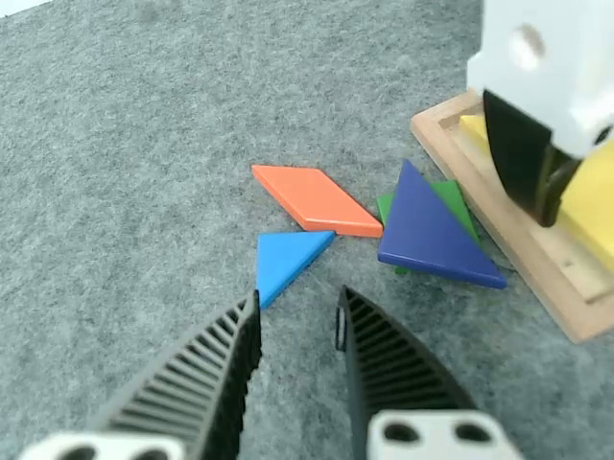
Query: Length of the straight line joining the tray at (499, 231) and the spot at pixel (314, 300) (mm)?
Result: 78
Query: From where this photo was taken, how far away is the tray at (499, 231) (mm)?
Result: 174
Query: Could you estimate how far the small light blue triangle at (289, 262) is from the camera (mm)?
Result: 178
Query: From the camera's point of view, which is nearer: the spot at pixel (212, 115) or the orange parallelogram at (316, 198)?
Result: orange parallelogram at (316, 198)
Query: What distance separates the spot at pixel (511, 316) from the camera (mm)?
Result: 161
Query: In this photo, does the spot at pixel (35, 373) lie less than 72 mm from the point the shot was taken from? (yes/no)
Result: No.
